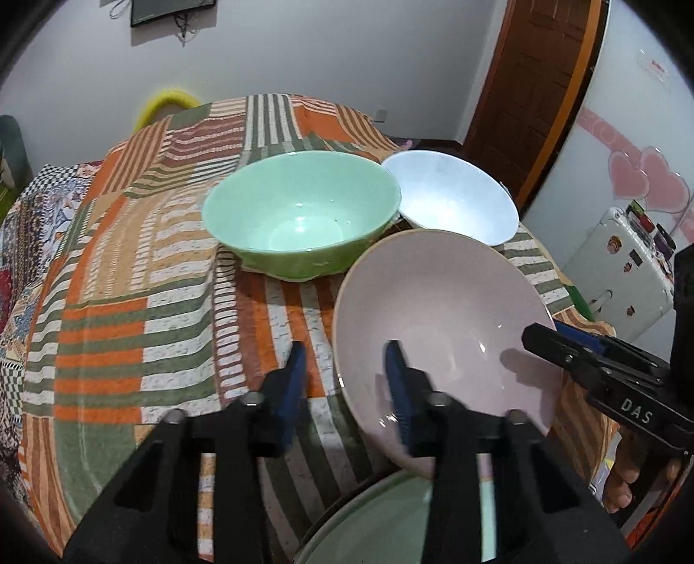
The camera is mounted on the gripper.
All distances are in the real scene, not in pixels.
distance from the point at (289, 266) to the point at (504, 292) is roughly 14.9 centimeters
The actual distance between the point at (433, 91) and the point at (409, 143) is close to 68.4 centimeters.
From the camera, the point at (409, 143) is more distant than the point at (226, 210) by 111.1 centimeters.
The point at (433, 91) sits 148.2 centimeters from the camera.
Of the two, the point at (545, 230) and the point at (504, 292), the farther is the point at (545, 230).
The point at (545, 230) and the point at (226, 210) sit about 135.3 centimeters from each other.
